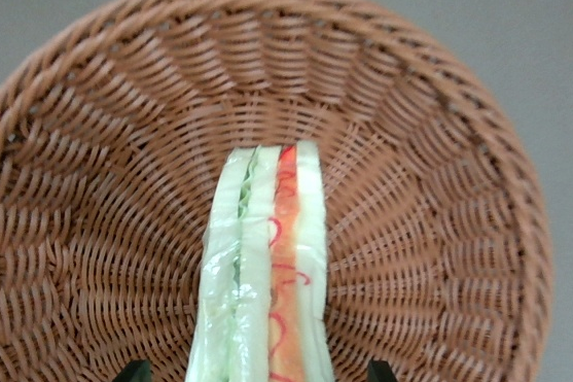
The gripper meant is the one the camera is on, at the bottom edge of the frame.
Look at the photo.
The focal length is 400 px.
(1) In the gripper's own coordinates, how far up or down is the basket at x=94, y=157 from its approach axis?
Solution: You'd move 8.9 centimeters up.
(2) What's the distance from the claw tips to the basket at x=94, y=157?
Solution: It's 14.5 centimeters.
